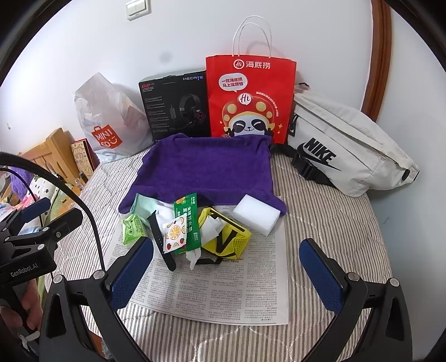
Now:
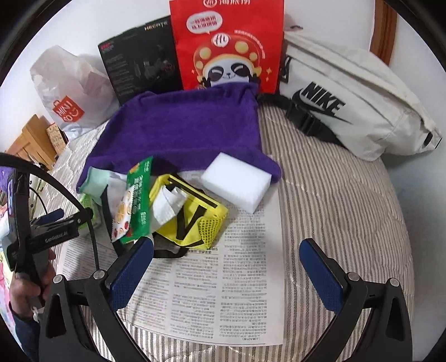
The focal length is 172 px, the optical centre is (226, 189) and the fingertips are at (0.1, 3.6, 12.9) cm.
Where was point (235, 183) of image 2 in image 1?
[256, 216]
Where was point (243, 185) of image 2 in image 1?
[261, 217]
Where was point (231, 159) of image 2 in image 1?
[253, 199]
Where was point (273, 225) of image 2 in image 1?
[280, 244]
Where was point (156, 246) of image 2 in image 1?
[202, 255]
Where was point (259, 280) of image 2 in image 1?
[271, 279]
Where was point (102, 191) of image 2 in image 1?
[150, 214]
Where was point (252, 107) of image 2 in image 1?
[267, 158]
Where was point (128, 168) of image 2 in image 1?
[172, 198]
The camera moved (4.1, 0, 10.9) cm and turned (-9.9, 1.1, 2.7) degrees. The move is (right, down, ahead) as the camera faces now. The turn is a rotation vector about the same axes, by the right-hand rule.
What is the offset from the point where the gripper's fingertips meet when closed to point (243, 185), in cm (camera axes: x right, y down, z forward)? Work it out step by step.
Same point in image 1: (261, 217)
Lens distortion: too large to triangulate
Depth by eye ≈ 21.2 cm
Right of the camera = (x - centre x) × depth / focal length = (243 - 226) × 21.2 / 172 = 2.1 cm
Down from the camera = (y - centre y) × depth / focal length = (185 - 189) × 21.2 / 172 = -0.5 cm
From the fingertips = (right, down, depth) - fingertips = (2.1, -0.5, 21.2) - (0.1, 3.6, 12.9) = (2.0, -4.1, 8.3) cm
Would the fingertips close on that exact spot? no
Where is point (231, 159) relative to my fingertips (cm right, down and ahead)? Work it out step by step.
Same point in image 1: (253, 199)
Lens distortion: too large to triangulate
Depth by eye ≈ 23.1 cm
Right of the camera = (x - centre x) × depth / focal length = (231 - 226) × 23.1 / 172 = 0.7 cm
Down from the camera = (y - centre y) × depth / focal length = (159 - 189) × 23.1 / 172 = -4.0 cm
From the fingertips = (right, down, depth) - fingertips = (0.7, -4.0, 23.1) - (0.1, 3.6, 12.9) = (0.6, -7.6, 10.2) cm
Would the fingertips close on that exact spot? no
